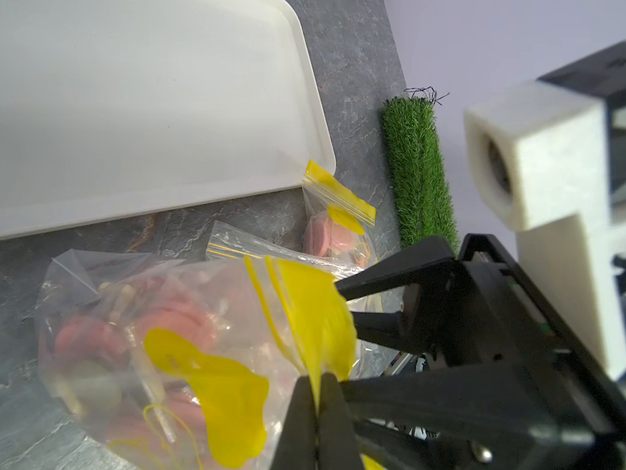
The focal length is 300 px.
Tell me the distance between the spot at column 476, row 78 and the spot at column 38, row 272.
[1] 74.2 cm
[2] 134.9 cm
1
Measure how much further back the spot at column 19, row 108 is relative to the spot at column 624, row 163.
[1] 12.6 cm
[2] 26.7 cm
1
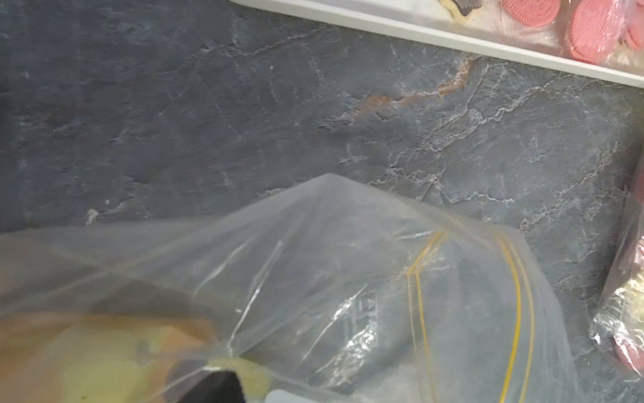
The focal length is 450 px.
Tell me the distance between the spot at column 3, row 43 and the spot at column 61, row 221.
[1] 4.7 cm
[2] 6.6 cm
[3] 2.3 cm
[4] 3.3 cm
2
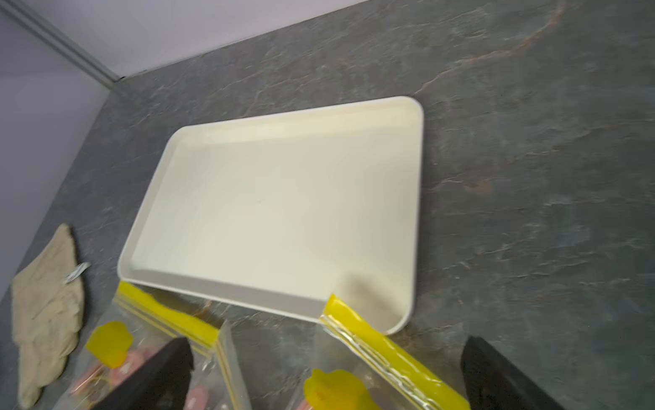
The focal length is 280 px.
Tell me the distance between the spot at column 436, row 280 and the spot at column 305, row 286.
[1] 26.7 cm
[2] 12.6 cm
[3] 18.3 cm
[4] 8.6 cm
2
